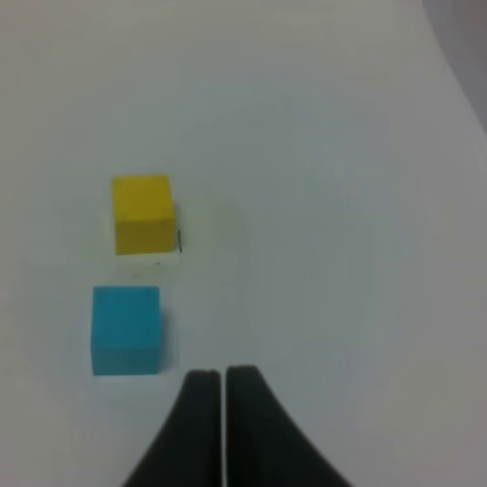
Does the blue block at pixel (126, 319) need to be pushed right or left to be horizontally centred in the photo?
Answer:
right
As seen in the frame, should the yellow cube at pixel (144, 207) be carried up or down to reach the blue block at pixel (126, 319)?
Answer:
down
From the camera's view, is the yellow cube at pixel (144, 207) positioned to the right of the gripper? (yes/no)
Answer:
no
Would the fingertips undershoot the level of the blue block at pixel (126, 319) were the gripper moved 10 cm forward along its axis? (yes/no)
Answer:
yes
